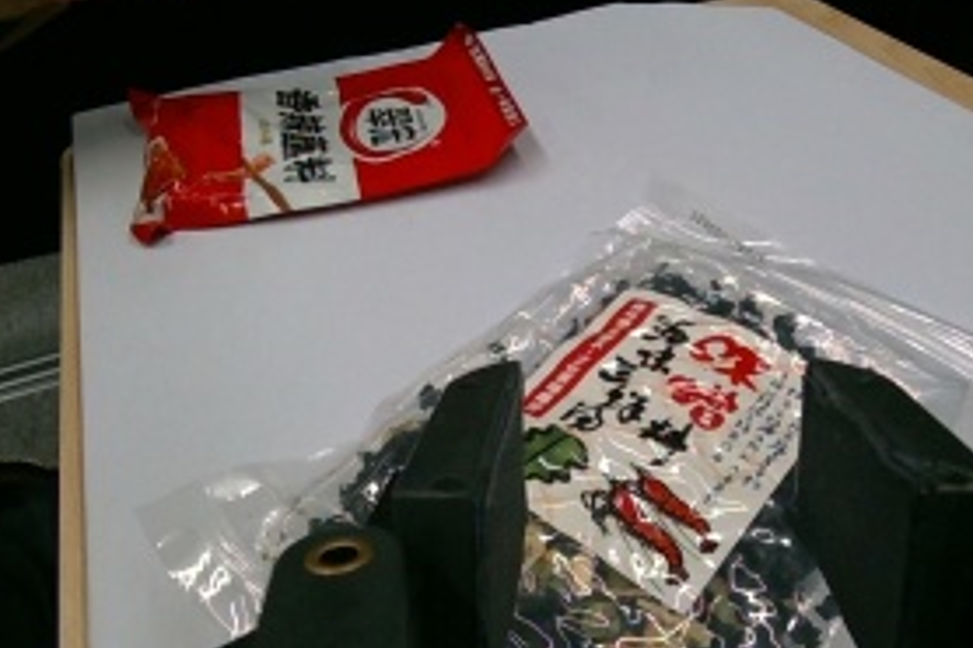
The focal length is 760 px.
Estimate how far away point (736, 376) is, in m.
0.28
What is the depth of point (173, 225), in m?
0.39
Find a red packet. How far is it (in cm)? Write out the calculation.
Location: (274, 148)
Edges: (146, 171), (509, 93)
Apparent size = sqrt((509 - 146)^2 + (171 - 93)^2) = 371 px
True size ≈ 20.4 cm
Depth = focal length * true size / apparent size = 760 * 20.4 / 371 = 41.8 cm
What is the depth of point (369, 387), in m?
0.31
